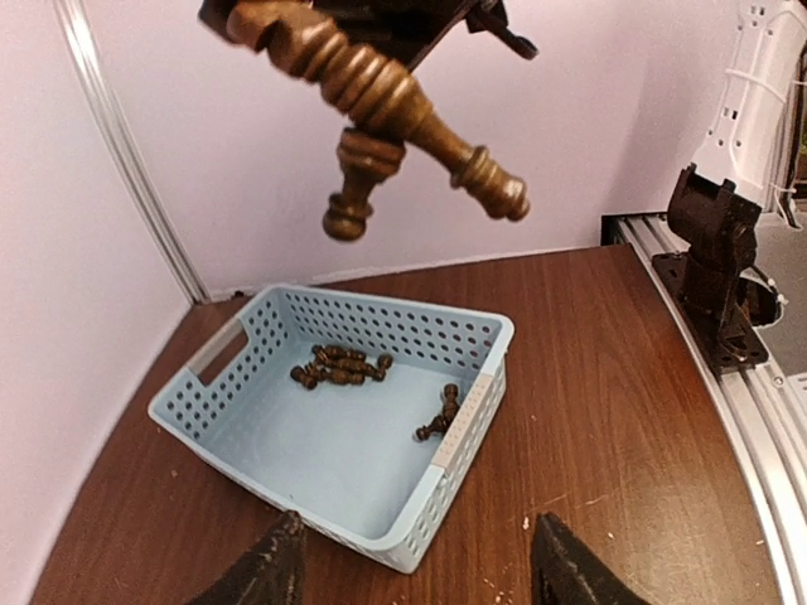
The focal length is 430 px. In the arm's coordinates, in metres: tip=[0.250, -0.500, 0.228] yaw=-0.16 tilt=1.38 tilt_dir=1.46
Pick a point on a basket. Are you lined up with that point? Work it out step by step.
Basket: pixel (460, 441)
Where the gripper would land, going straight down: below the picture
Error right in the picture ≈ -0.005 m
Error up in the picture ≈ 0.120 m
Picture right, in the arm's axes = (cos(yaw), sin(yaw)) = (cos(-0.16), sin(-0.16)) = (0.987, -0.159)
Picture up, in the arm's axes = (-sin(yaw), cos(yaw)) = (0.159, 0.987)
Move = error right × picture right + error up × picture up = -0.005 × (0.987, -0.159) + 0.120 × (0.159, 0.987) = (0.014, 0.119) m
Target = tip + move = (0.250, -0.500) + (0.014, 0.119) = (0.264, -0.381) m
Distance to move = √(0.014² + 0.119²) = 0.120 m
Lined up (within 0.02 m)? 0.120 ≥ 0.02, so no
